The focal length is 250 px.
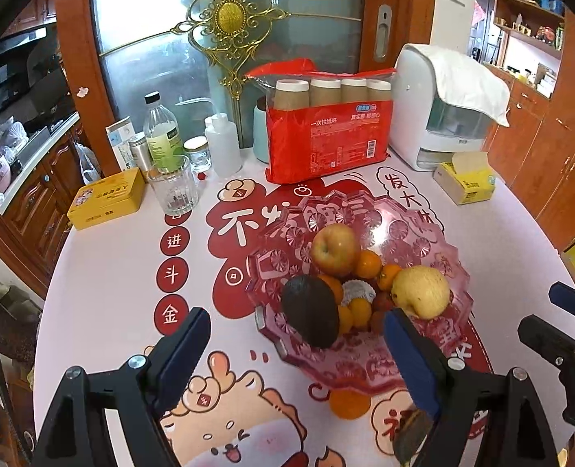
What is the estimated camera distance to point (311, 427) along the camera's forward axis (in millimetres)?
214

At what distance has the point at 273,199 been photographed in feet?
1.502

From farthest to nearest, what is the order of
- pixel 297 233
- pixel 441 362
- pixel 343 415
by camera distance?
pixel 297 233 > pixel 343 415 > pixel 441 362

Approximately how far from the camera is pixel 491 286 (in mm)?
319

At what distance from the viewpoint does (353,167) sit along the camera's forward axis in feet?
1.681

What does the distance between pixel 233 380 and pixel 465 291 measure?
301mm

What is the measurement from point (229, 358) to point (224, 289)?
99 mm

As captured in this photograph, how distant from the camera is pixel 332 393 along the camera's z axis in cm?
22.6

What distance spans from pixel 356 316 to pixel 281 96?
0.345 meters

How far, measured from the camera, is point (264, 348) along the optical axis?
280mm

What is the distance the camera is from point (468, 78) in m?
0.339

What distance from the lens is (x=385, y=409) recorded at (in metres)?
0.221

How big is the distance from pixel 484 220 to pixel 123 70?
0.872 m

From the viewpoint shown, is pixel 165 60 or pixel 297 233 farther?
pixel 165 60

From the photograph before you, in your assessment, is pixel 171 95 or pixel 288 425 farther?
pixel 171 95

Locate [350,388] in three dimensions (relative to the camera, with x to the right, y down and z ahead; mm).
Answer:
(56, 139, 189)

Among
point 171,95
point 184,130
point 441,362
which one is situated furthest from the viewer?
point 184,130

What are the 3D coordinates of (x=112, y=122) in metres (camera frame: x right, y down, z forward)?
(-0.416, -0.269, 0.445)

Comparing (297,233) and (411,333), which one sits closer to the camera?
(411,333)

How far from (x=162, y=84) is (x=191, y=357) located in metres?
0.588

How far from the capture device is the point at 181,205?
427 millimetres

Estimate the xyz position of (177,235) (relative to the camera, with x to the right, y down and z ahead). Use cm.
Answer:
(-19.0, 0.2, 40.2)
